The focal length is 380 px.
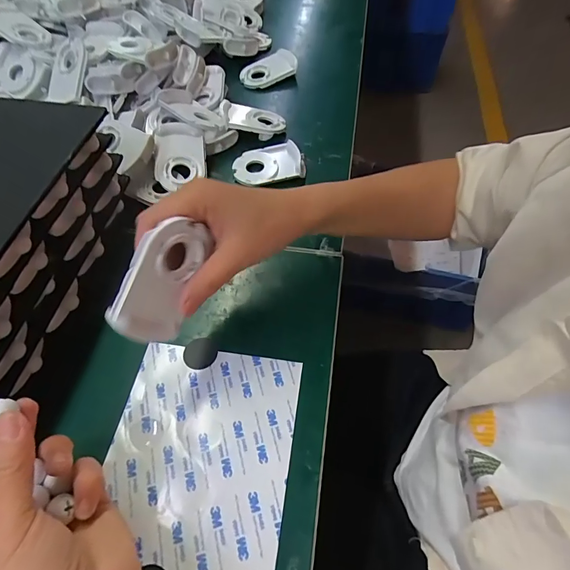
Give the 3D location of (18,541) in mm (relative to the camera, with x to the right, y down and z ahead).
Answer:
(-123, 119, 176)

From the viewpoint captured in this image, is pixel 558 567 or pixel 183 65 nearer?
pixel 558 567

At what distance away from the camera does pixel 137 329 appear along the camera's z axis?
0.808ft

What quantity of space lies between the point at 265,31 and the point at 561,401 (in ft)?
2.417

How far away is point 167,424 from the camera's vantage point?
0.301 meters

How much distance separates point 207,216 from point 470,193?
9.26 inches

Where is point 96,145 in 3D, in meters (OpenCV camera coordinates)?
(-0.173, -0.128, 0.350)

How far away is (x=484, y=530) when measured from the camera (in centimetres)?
24.0

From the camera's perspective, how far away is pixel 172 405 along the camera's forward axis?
0.309 m

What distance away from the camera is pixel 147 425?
11.85 inches

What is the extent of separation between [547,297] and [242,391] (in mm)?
229

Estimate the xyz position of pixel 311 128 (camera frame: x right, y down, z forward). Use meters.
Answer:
(0.036, -0.208, 0.509)

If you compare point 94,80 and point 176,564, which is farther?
point 94,80

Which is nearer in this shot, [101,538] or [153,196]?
[101,538]

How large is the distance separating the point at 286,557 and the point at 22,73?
63.1 centimetres

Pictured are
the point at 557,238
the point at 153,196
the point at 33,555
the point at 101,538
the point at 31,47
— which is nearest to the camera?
the point at 33,555

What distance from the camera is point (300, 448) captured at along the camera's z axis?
11.38 inches

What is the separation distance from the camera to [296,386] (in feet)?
1.033

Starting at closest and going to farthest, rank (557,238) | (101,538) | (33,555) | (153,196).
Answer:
(33,555), (101,538), (557,238), (153,196)

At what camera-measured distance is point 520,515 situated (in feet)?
0.718

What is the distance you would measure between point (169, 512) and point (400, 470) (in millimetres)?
264

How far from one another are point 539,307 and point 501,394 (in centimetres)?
6.3

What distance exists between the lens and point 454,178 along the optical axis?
0.368 meters
